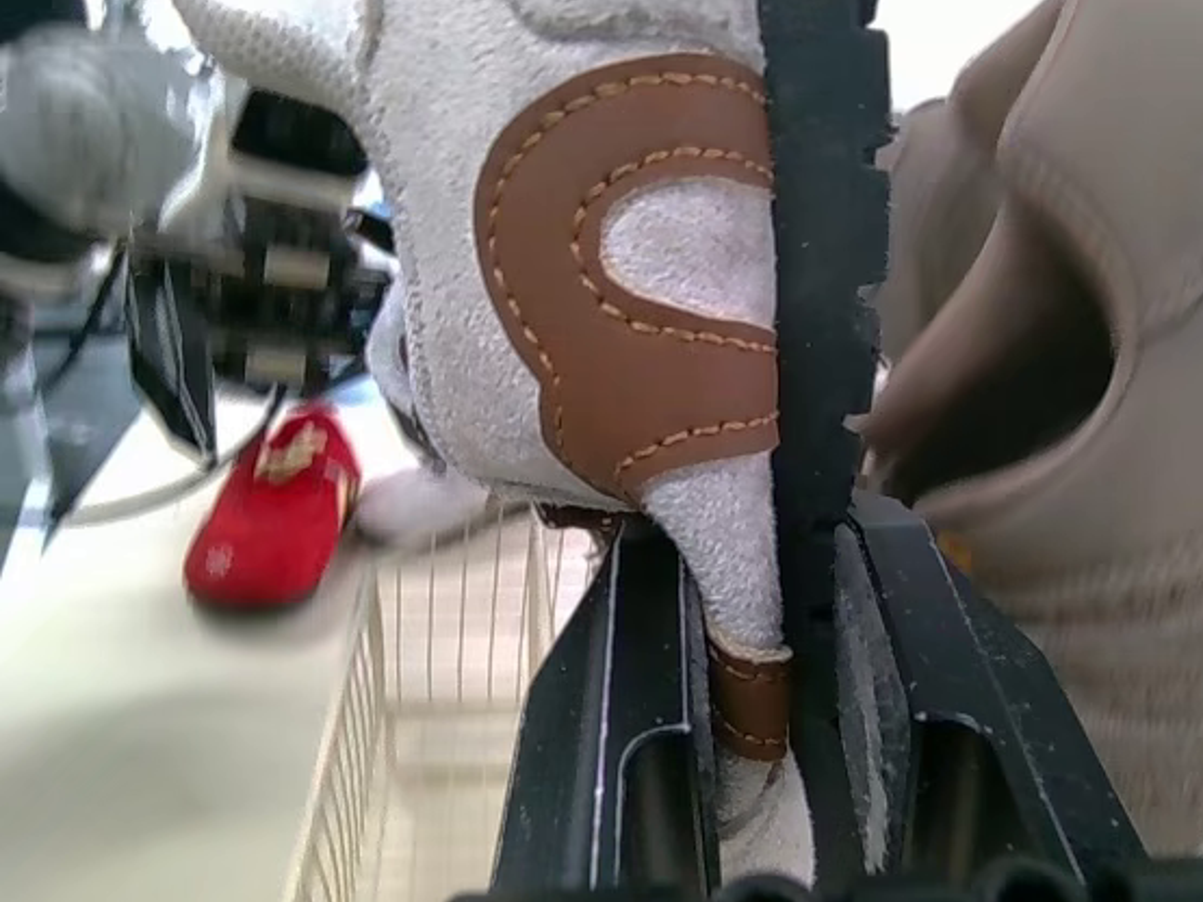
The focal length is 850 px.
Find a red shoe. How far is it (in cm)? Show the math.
Pixel: (263, 549)
Opposite edges: (226, 486), (336, 541)
Size in the image = sqrt((336 - 226)**2 + (541 - 486)**2) = 123 px
Physical size ~ 7.0 cm
Distance = focal length * physical size / size in the image = 850 * 7.0 / 123 = 48.4 cm
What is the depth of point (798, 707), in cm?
8.4
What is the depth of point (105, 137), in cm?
26.3
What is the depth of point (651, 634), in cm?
6.9
